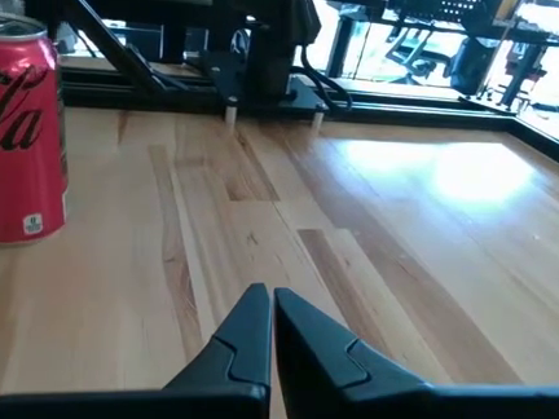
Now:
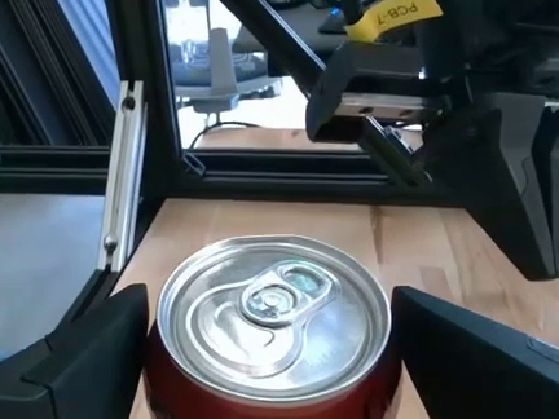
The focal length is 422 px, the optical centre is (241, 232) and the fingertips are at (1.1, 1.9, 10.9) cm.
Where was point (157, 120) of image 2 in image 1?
out of view
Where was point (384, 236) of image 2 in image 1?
[127, 128]
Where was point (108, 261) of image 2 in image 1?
out of view
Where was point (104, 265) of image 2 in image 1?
out of view
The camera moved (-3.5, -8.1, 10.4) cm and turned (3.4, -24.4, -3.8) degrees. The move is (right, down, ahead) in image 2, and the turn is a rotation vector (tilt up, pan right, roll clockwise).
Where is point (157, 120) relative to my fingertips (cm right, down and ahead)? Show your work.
In image 1: out of view, so can't triangulate
Depth: about 34.2 cm
Right of the camera = (x - centre x) * depth / focal length = (157 - 241) * 34.2 / 422 = -6.8 cm
Down from the camera = (y - centre y) * depth / focal length = (120 - 232) * 34.2 / 422 = -9.1 cm
From the fingertips = (right, down, depth) - fingertips = (-6.8, -9.1, 34.2) - (1.1, 1.9, 10.9) = (-7.9, -11.0, 23.3) cm
Between the fingers? no
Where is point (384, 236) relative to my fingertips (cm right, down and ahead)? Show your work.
In image 1: (127, 128)
Lens distortion: small
Corrected for the turn = (127, 128) rotated by (-3.4, 24.4, 3.8) degrees = (316, 155)
Disparity in y = 155 - 236 = -81 px
Pixels from centre = 155 - 232 = -77 px
Depth = (focal length * move down - pixels from centre * move ahead) / disparity = (422 * (-8.1) - (-77) * 10.4) / (-81) = (-3418.2 - (-800.8)) / (-81) = -2617.4 / (-81) = 32.3 cm
Right of the camera = (x - centre x) * depth / focal length = (384 - 241) * 32.3 / 422 = 10.9 cm
Down from the camera = (y - centre y) * depth / focal length = (236 - 232) * 32.3 / 422 = 0.3 cm
From the fingertips = (right, down, depth) - fingertips = (10.9, 0.3, 32.3) - (1.1, 1.9, 10.9) = (9.8, -1.6, 21.4) cm
Between the fingers? no
